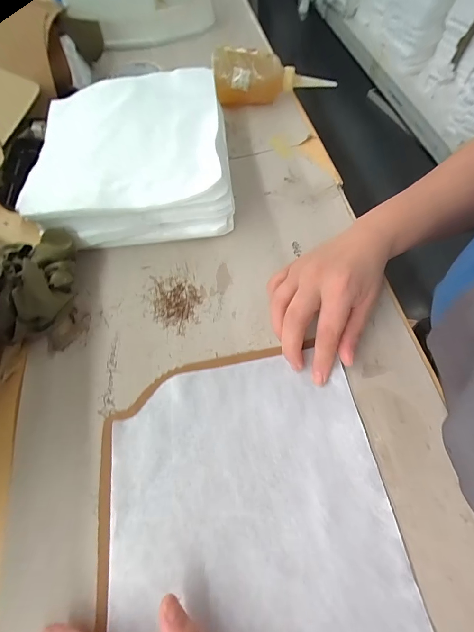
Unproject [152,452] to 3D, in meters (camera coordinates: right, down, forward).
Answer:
(-0.071, 0.115, 0.271)

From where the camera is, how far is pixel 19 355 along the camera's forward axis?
0.315 meters

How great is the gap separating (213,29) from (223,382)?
0.678 meters

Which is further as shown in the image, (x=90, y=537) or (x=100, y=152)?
(x=100, y=152)

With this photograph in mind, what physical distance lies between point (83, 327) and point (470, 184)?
1.353 feet

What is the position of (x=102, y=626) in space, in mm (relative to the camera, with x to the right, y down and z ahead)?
(-90, 208, 216)

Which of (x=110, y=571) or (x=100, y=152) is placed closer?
(x=110, y=571)

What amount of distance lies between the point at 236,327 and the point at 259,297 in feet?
0.129

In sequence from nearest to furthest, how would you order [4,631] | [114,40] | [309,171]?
[4,631] < [309,171] < [114,40]

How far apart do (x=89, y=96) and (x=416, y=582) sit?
0.579 m

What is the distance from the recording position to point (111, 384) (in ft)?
0.990

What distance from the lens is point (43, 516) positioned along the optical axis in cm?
25.9

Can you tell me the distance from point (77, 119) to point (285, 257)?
0.988 feet

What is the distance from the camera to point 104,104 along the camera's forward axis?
39.6 centimetres

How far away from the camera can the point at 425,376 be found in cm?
28.5

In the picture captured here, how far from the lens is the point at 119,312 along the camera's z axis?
1.113 ft

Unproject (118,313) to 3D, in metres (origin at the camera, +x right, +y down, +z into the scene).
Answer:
(-0.124, -0.002, 0.338)

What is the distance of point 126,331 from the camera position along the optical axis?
1.075 feet

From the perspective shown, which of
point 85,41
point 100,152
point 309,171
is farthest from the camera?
point 85,41

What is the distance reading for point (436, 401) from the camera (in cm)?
27.4

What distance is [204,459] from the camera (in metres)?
0.266

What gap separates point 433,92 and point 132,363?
178.7cm

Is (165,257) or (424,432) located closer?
(424,432)
